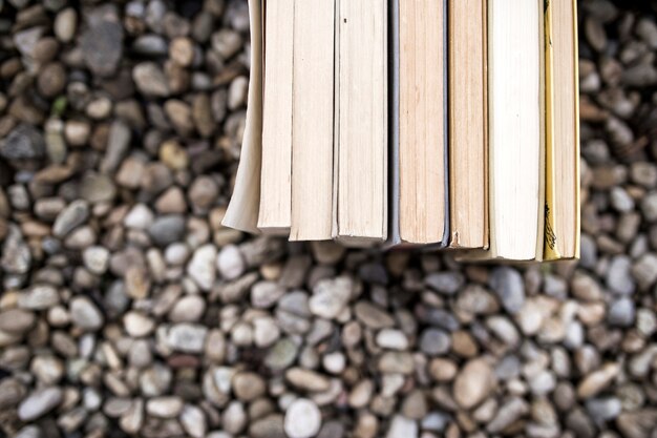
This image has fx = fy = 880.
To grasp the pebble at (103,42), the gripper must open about 2.6 centimeters.
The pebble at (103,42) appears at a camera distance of 54.2 centimeters.
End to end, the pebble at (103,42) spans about 4.2 centimeters.
